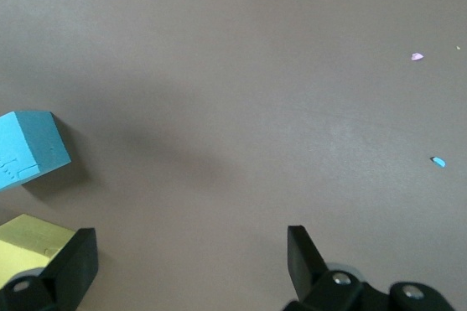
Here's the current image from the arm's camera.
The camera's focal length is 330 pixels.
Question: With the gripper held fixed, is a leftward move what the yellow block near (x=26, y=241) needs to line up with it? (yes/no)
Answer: No

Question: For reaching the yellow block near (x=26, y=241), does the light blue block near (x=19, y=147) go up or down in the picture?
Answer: Down

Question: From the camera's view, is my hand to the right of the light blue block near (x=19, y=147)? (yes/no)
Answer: Yes

